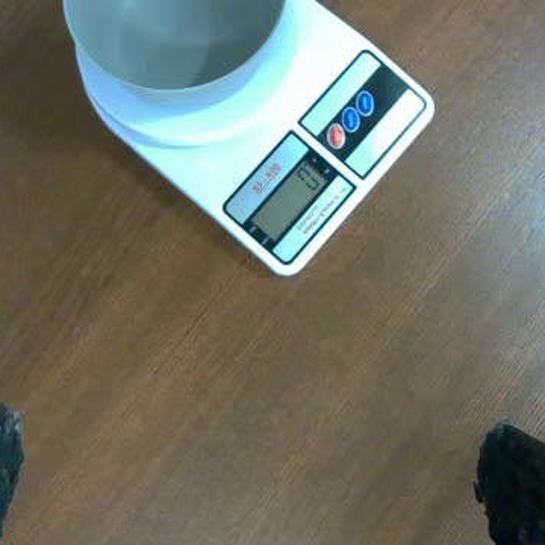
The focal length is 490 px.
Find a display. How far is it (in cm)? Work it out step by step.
Location: (306, 182)
Opposite edges: (262, 231), (317, 170)
Apparent span = sqrt((317 - 262)**2 + (231 - 170)**2) = 82 px
True span ~ 5.2 cm
Distance from the camera = focal length * true span / apparent span = 490 * 5.2 / 82 = 31.1 cm
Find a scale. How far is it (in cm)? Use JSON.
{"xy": [276, 156], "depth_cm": 30.8}
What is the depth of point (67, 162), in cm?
33.6
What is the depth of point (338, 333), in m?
0.31
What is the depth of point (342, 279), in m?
0.32
